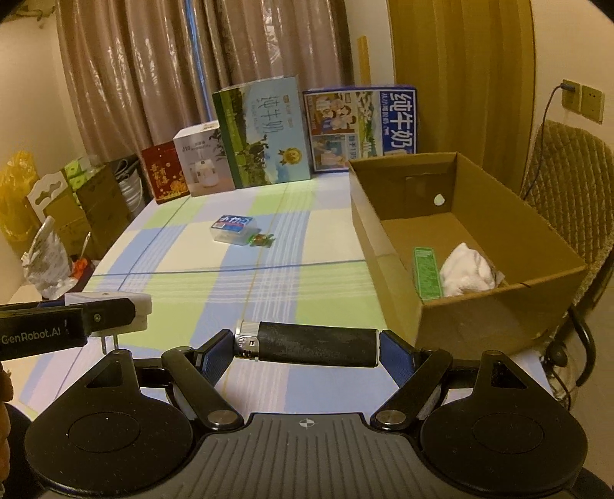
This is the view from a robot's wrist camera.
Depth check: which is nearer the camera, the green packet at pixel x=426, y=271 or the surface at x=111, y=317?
Pretty sure it's the surface at x=111, y=317.

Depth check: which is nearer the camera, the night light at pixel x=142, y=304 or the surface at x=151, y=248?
Pretty sure it's the night light at pixel x=142, y=304.

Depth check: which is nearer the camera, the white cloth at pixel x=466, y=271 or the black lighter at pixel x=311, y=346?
Pretty sure it's the black lighter.

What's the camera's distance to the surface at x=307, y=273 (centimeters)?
About 44.6 centimeters from the camera.

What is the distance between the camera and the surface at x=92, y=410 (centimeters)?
Close to 4.8 centimeters.

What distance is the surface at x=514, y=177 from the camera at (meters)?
The camera is 0.781 meters from the surface at x=514, y=177.

